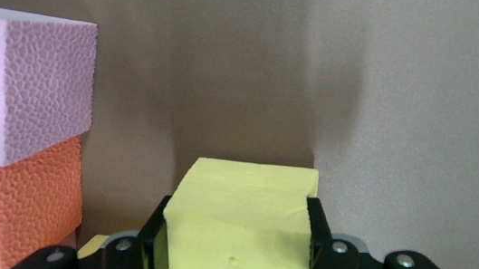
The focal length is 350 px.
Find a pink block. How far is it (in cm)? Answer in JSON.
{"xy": [32, 60], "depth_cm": 14.5}
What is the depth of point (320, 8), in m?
0.171
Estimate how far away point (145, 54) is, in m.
0.185
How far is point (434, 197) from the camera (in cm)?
18.1
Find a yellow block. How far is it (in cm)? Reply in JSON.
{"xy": [237, 218], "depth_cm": 12.9}
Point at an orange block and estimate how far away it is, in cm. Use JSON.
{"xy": [26, 203], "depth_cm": 16.1}
